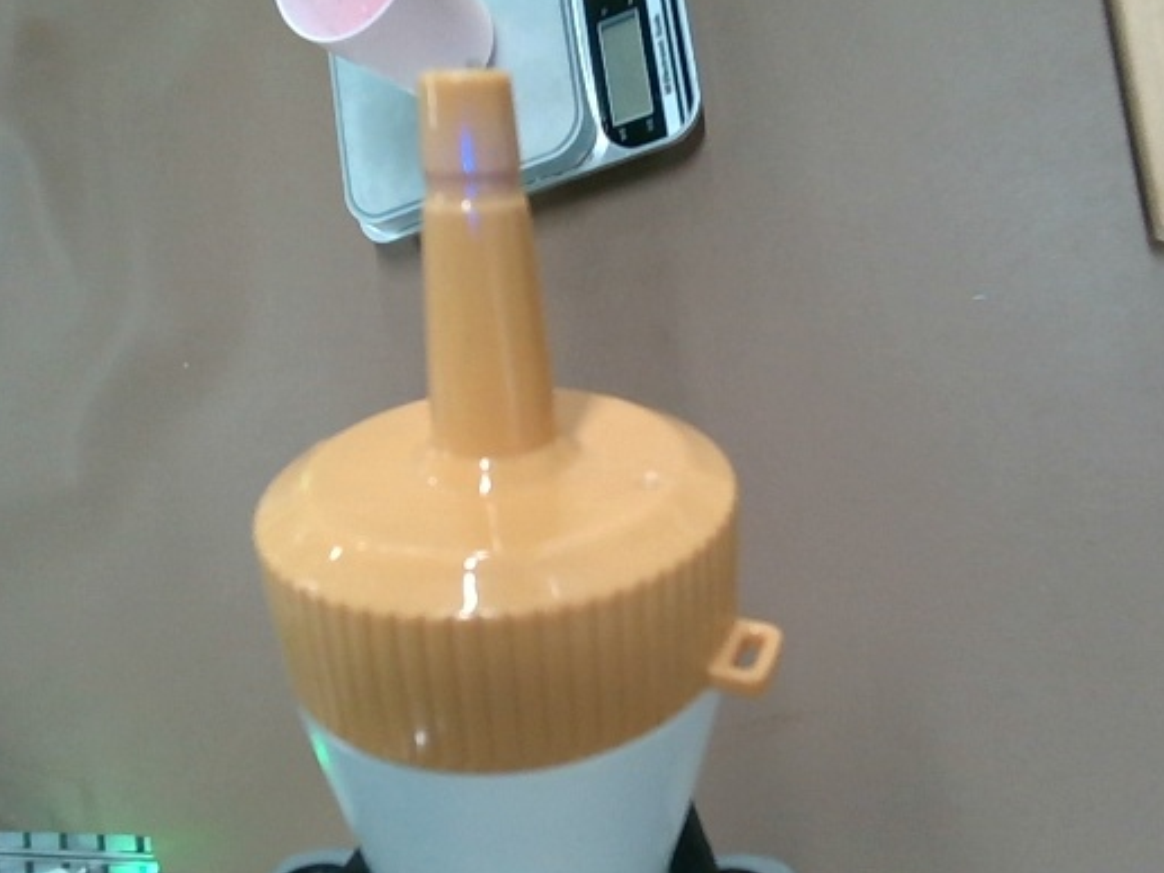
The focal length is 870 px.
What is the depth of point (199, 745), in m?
0.556
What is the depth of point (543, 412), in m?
0.093
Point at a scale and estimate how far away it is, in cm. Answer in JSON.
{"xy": [593, 32], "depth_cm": 43.3}
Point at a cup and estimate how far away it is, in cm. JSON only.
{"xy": [404, 16], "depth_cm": 37.0}
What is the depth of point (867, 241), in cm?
39.9
